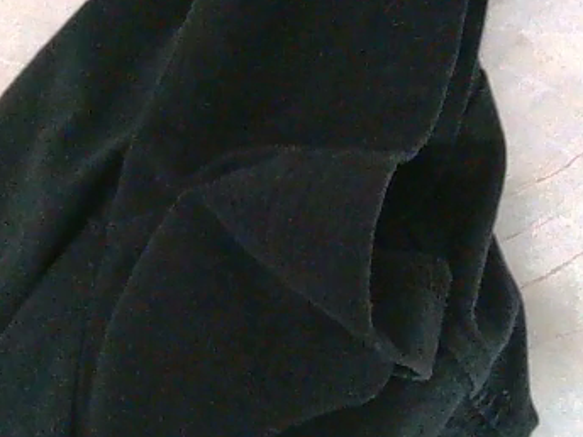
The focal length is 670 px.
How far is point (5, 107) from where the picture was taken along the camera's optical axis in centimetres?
21.0

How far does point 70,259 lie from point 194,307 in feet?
0.177

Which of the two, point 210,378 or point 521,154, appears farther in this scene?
point 521,154

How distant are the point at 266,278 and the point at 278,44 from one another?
65 millimetres

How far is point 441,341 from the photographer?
153 mm

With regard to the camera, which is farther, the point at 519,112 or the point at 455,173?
the point at 519,112

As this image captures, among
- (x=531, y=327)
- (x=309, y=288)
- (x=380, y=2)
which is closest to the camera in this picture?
(x=309, y=288)

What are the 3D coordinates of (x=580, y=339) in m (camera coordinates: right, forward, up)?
(0.084, 0.195, -0.035)

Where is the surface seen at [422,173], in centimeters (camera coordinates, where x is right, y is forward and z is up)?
(3.4, 17.3, 1.2)

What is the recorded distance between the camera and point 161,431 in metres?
0.153

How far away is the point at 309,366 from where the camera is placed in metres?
0.147

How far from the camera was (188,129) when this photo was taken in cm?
17.8

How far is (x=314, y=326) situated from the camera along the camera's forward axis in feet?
0.482

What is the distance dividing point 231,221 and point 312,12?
2.45 inches

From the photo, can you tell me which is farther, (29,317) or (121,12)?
(121,12)

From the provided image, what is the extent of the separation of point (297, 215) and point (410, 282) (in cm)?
3.0

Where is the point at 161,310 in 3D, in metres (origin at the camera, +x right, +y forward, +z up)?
(-0.031, 0.156, -0.022)

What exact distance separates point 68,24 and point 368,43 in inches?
4.09

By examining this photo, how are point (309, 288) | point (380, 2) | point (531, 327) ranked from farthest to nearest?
point (531, 327)
point (380, 2)
point (309, 288)

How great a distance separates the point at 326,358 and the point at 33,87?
13.2 centimetres

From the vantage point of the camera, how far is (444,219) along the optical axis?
16.6 cm

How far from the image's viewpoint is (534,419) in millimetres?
184

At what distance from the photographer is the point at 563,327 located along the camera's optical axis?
19.6cm
